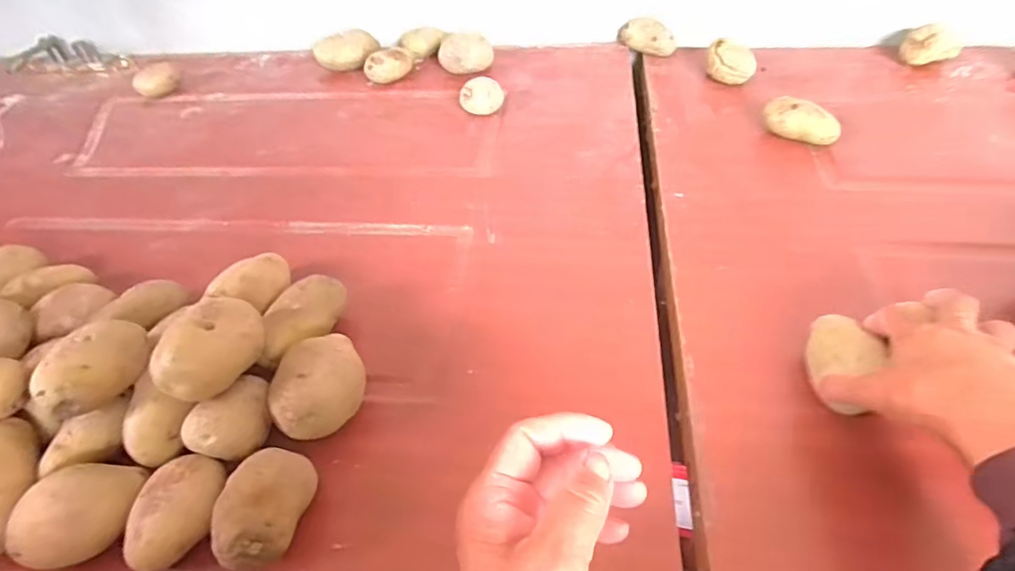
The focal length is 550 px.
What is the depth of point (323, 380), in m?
0.369
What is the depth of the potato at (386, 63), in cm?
77.1
